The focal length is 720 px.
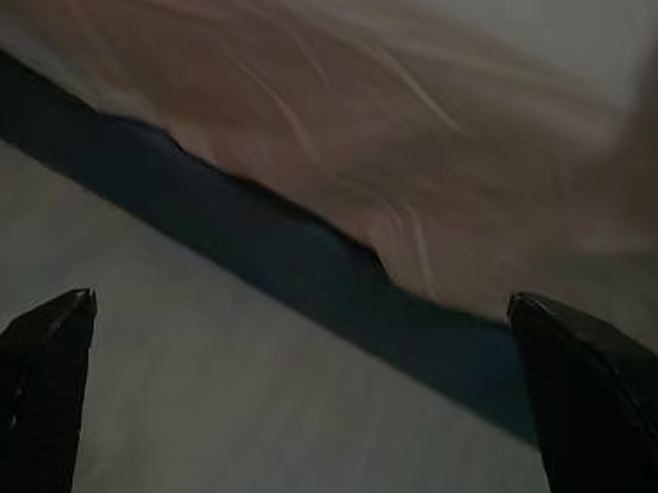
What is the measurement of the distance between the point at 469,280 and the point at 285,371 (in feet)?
1.121

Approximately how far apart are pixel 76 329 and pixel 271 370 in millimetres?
725

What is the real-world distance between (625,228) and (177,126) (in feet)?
1.130

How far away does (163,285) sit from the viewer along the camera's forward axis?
0.822m

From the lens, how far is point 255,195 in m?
0.633

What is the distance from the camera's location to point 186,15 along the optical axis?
0.480m

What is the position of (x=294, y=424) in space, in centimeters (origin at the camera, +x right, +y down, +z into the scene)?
(-3.9, 19.4, 78.4)

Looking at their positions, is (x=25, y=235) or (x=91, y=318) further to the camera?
(x=25, y=235)

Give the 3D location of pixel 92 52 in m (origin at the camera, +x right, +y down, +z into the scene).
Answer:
(-0.193, -0.159, 0.560)

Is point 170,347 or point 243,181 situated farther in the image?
point 170,347

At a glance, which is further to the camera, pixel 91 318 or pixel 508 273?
pixel 508 273

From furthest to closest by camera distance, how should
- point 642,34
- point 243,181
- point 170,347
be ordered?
point 170,347, point 243,181, point 642,34

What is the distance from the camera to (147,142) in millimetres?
654

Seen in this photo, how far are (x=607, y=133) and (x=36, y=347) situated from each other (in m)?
0.406

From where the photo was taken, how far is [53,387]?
8.6 cm

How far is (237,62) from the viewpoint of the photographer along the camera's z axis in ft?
1.592

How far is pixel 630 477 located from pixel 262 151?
478 mm

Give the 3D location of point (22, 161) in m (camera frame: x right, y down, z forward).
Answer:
(-0.381, -0.105, 0.847)

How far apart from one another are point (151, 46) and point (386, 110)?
7.49 inches

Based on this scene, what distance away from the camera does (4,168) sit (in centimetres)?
84.0

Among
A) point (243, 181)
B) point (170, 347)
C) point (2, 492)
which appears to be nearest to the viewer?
point (2, 492)

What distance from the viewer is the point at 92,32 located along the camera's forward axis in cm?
53.9

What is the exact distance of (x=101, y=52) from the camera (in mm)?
558
